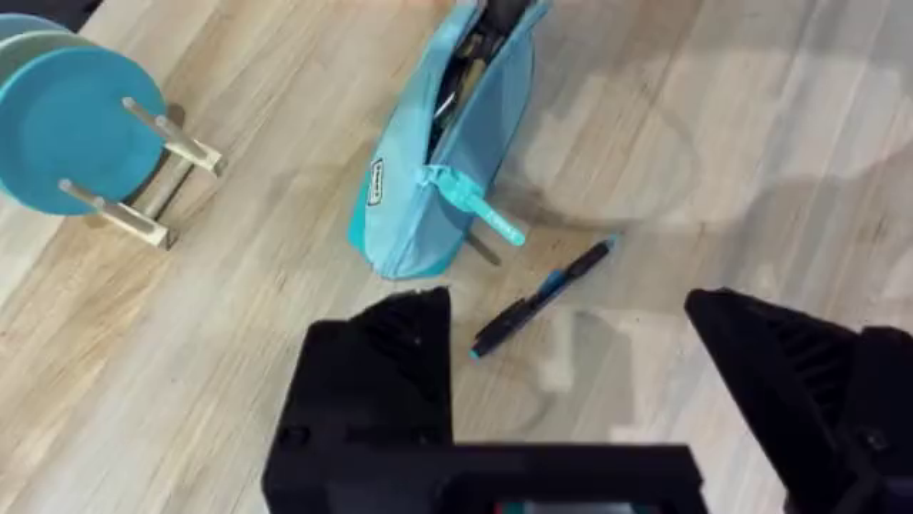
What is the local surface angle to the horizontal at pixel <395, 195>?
Approximately 63°.
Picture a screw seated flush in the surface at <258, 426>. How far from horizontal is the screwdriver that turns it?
Approximately 90°.
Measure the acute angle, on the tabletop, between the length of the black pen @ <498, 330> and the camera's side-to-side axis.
Approximately 39°.
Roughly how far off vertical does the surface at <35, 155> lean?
Approximately 9°.
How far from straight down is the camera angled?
Approximately 13°.
